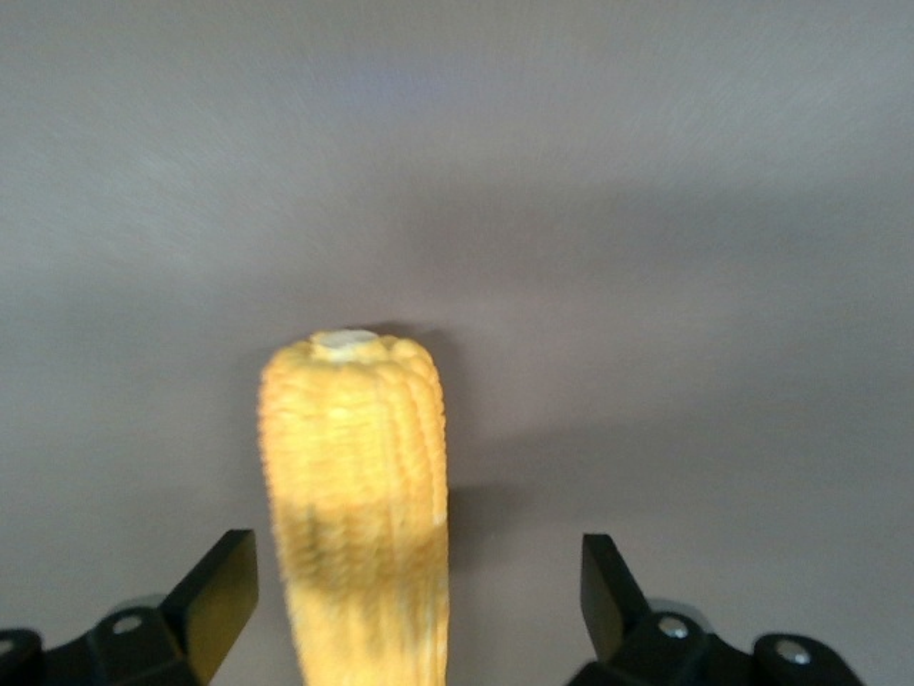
In the image from the wrist camera, what shift lines the gripper up on the corn at (x=350, y=399)? Roughly is fine.
2 centimetres to the left / 5 centimetres up

